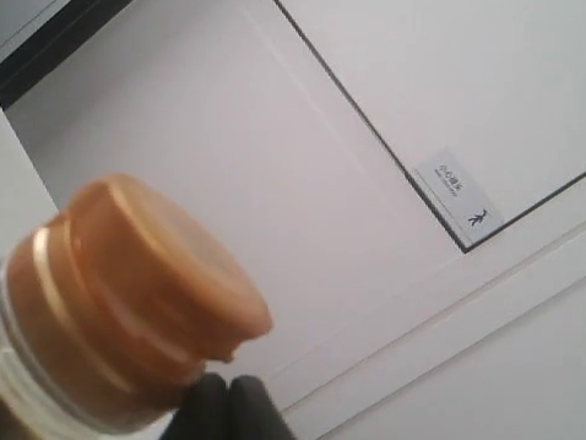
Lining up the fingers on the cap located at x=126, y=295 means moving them 1.6 cm to the left and 3.3 cm up.
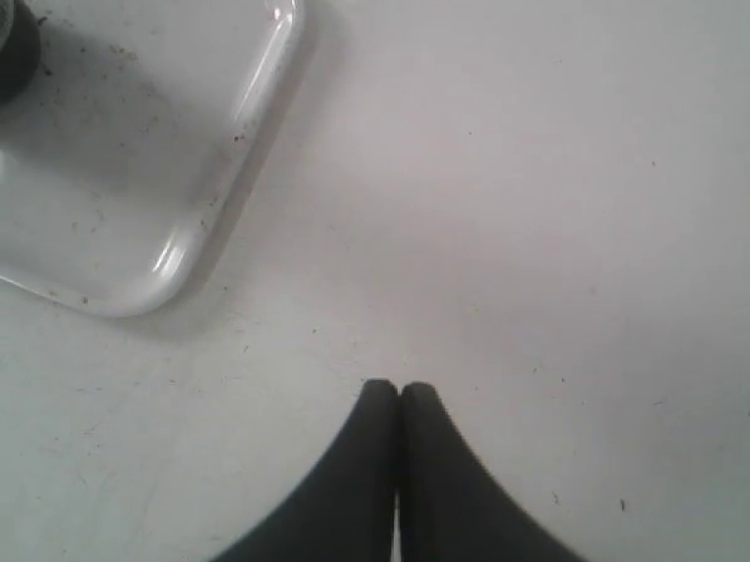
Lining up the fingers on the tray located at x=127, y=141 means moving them 12.6 cm to the left and 2.6 cm up.
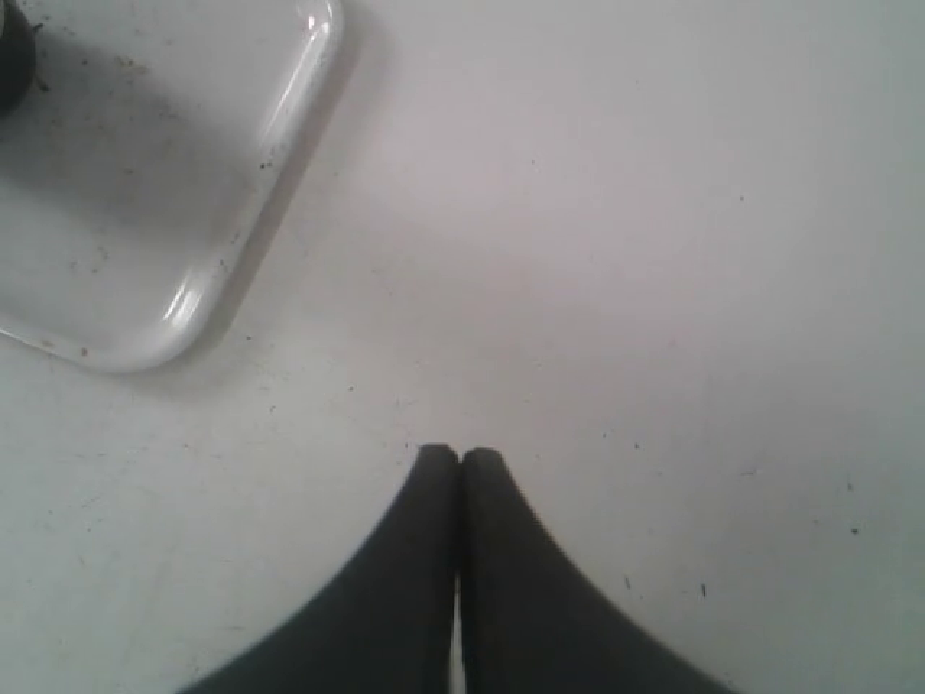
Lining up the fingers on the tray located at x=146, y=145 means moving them 12.6 cm to the left and 3.5 cm up.
